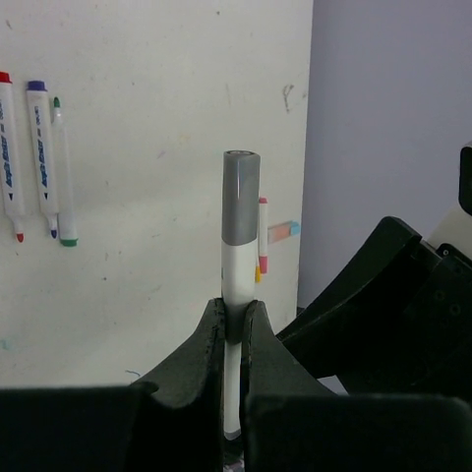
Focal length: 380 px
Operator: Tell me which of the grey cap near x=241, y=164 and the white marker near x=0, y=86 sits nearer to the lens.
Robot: The grey cap
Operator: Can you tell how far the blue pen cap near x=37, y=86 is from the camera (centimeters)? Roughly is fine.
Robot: ~26 centimeters
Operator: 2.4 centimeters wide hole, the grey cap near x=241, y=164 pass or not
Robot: Yes
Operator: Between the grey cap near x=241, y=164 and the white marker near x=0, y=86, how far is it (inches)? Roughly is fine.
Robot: ~8 inches
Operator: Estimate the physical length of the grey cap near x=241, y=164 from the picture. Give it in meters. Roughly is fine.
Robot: ~0.03 meters
